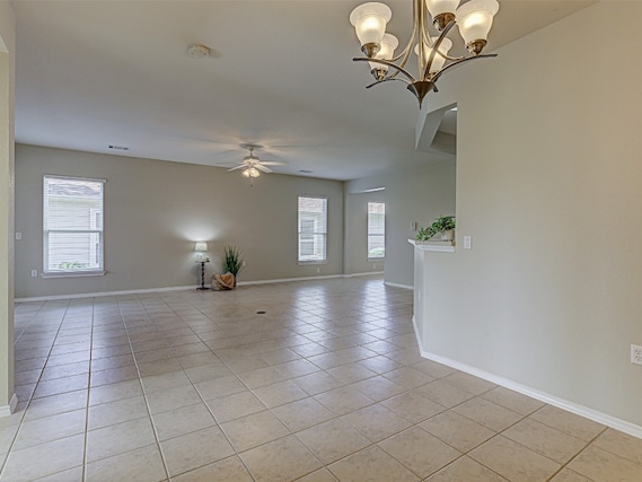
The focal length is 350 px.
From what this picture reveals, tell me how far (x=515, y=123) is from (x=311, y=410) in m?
2.63

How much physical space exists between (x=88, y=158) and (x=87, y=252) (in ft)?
5.75

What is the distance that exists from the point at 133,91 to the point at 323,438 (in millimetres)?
3779

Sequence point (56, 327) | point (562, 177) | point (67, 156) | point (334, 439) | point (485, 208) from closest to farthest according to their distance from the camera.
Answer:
point (334, 439) < point (562, 177) < point (485, 208) < point (56, 327) < point (67, 156)

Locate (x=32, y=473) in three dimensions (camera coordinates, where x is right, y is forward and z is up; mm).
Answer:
(-1453, 1763, -1169)

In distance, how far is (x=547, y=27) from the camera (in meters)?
2.49

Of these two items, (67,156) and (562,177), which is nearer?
(562,177)

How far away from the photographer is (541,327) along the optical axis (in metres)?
2.55

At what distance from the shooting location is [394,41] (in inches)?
82.3

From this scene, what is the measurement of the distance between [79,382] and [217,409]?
4.36ft

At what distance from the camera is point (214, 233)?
7847 millimetres

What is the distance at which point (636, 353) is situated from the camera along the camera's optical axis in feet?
6.95

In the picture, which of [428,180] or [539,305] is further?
[428,180]

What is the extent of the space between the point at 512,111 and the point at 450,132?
9.23 feet

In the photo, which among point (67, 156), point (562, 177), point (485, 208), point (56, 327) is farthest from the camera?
point (67, 156)

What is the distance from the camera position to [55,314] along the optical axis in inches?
204

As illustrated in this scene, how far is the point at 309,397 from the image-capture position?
2592 mm

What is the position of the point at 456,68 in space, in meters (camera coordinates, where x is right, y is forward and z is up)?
(1.22, 3.14, 1.55)

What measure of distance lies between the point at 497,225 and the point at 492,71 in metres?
1.26

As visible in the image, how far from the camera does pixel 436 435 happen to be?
83.0 inches

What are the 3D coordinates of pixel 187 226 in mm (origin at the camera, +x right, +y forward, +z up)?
(-2864, 7521, 315)

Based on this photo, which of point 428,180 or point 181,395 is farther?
point 428,180

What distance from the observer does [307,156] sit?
21.8ft
